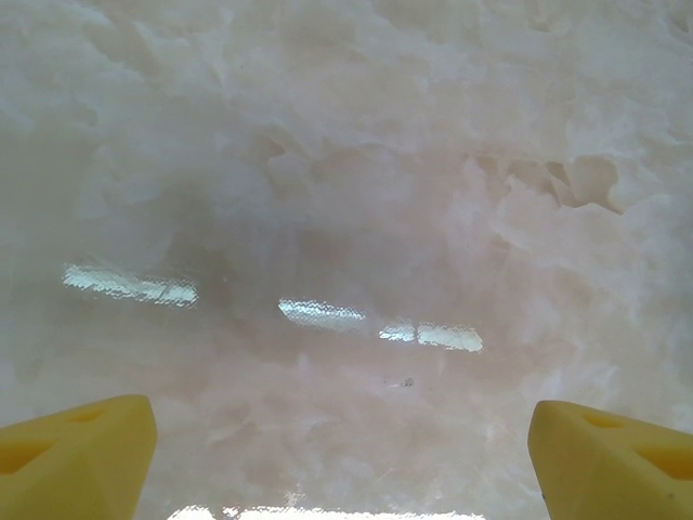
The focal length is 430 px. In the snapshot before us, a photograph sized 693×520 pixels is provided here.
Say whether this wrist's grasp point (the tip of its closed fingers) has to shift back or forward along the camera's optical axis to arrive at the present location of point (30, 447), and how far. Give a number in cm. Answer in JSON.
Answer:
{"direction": "back", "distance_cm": 2.3}

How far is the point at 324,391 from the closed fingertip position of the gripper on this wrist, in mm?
76

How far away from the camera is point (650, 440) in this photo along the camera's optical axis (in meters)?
0.07

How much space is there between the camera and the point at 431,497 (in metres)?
0.17

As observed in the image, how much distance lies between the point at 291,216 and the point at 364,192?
32 mm

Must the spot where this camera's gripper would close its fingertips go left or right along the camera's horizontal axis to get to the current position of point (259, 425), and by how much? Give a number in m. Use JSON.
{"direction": "left", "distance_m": 0.031}

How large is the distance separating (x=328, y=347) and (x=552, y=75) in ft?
0.54

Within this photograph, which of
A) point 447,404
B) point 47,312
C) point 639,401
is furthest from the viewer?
point 639,401

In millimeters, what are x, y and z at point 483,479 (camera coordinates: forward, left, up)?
(180, -61, -92)

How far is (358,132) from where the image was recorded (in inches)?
7.01

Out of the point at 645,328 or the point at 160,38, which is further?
the point at 645,328

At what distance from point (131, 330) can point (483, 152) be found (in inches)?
6.41

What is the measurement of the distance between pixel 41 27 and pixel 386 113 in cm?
13.4

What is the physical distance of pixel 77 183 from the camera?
0.15m

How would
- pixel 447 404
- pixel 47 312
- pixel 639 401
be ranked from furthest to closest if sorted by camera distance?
pixel 639 401
pixel 447 404
pixel 47 312

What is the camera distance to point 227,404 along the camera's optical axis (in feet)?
0.52

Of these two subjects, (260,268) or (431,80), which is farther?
(431,80)

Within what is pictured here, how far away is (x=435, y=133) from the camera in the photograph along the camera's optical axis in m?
0.19

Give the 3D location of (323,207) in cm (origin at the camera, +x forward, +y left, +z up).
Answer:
(17.3, 0.7, 2.3)

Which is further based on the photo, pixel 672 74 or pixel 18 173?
pixel 672 74

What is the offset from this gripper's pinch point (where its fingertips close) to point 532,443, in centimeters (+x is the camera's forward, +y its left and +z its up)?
(0.0, -4.2, -0.6)

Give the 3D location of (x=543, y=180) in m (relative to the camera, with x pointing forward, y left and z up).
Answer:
(0.196, -0.094, 0.039)

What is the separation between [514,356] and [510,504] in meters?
0.06

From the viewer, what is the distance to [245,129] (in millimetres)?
168

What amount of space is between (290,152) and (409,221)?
0.187 ft

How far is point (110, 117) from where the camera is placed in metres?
0.16

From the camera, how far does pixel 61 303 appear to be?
150 mm
